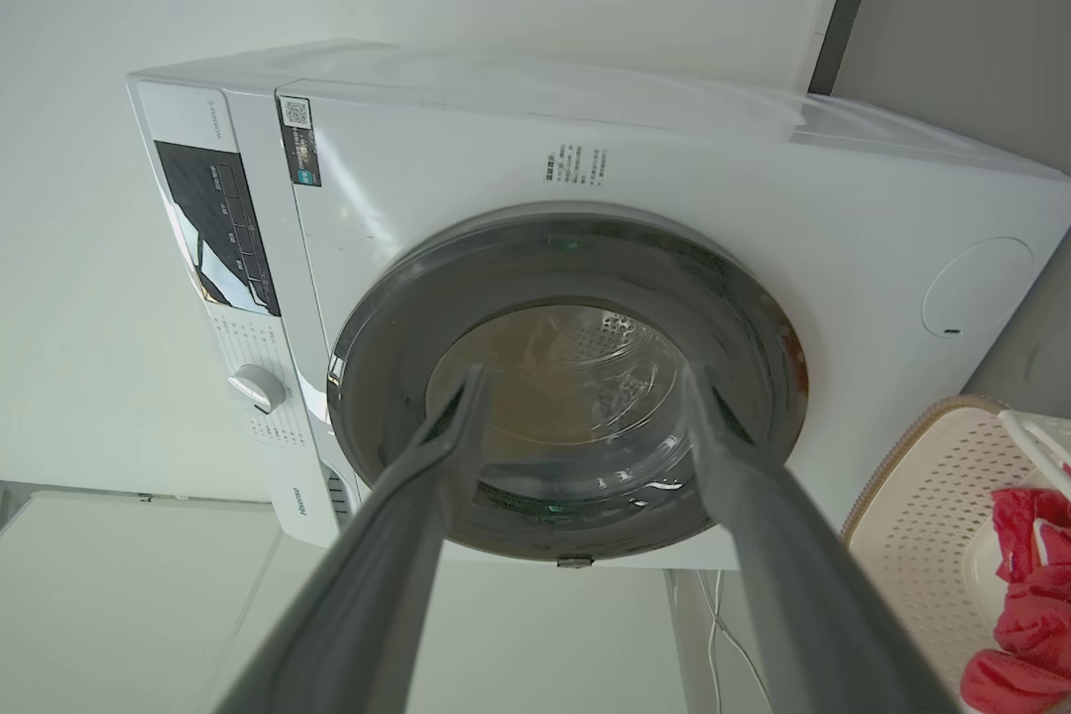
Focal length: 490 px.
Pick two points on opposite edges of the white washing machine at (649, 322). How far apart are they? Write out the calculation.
True span ≈ 81.6 cm
Opposite edges: (192, 280), (985, 353)
Span in the image = √((985 − 192)² + (353 − 280)²) = 796 px
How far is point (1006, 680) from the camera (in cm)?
34.2
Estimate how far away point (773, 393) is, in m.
0.483
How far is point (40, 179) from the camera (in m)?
0.974
